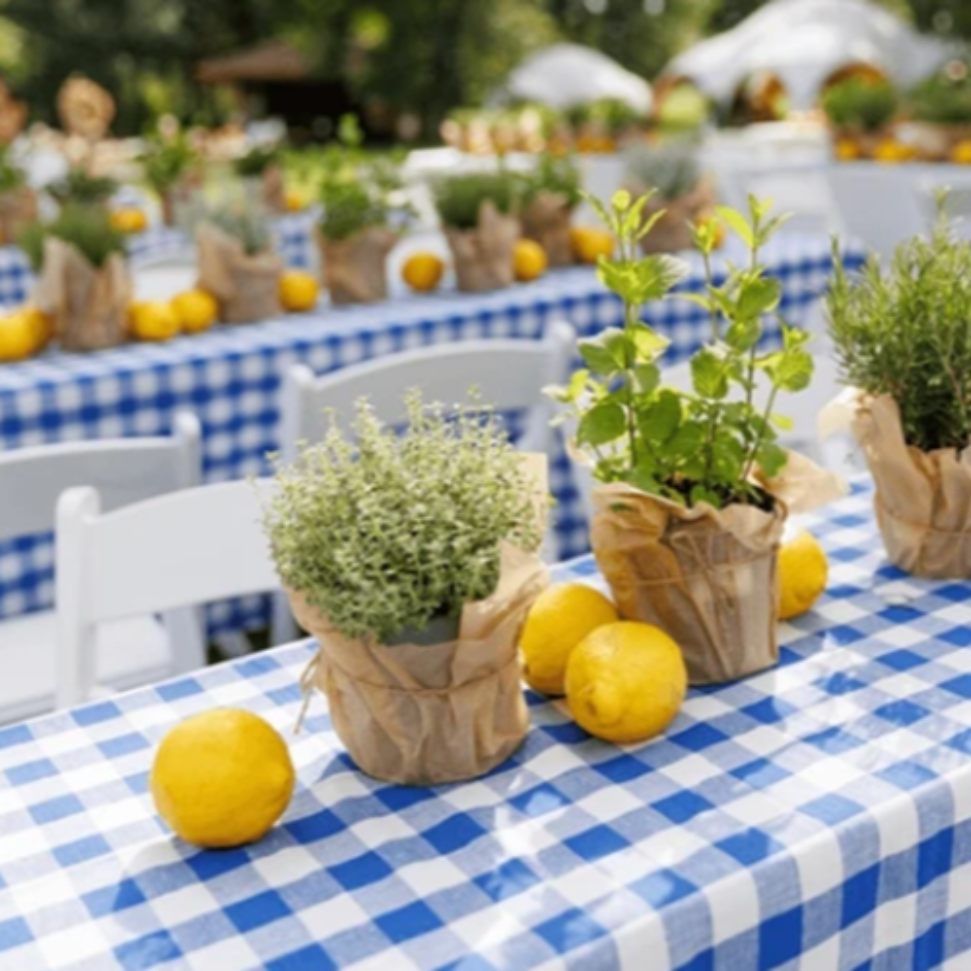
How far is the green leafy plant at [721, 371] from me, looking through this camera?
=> ~1.27m.
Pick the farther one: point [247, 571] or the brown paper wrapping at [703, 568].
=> Point [247, 571].
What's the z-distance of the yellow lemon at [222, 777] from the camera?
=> ~1.18m.
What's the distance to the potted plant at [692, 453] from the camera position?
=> ~1.30m.
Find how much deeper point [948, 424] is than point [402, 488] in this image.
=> ~0.24m.
